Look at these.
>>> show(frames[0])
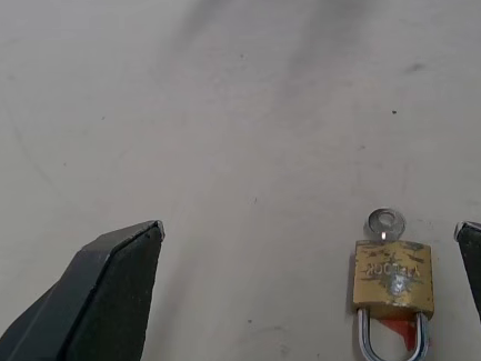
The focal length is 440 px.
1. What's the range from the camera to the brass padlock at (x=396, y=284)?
The camera is separated from the brass padlock at (x=396, y=284) by 4.8 inches.
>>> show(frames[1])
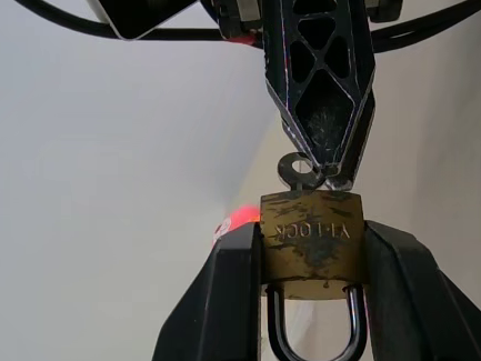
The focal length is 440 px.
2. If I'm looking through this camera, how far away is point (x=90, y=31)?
Point (x=90, y=31) has a depth from the camera of 6.8 inches.
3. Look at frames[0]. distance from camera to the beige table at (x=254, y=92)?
Measured from the camera, the beige table at (x=254, y=92) is 7.8 inches away.
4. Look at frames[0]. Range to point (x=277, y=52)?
The distance between the camera and point (x=277, y=52) comes out to 8.4 inches.
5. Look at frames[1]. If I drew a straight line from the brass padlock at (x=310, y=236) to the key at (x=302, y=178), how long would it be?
The actual distance between the brass padlock at (x=310, y=236) and the key at (x=302, y=178) is close to 0.8 inches.
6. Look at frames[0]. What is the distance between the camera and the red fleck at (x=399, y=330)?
From the look of it, the red fleck at (x=399, y=330) is 4.7 inches from the camera.
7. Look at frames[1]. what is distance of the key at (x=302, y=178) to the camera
Seen from the camera, the key at (x=302, y=178) lies at a depth of 4.1 inches.
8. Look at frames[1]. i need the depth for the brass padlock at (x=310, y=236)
The brass padlock at (x=310, y=236) is at a depth of 3.5 inches.
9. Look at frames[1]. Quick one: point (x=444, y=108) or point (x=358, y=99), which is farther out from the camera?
Measured from the camera, the farther of point (x=358, y=99) and point (x=444, y=108) is point (x=444, y=108).
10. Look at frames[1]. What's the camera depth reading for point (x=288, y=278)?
The camera sees point (x=288, y=278) at a depth of 3.4 inches.
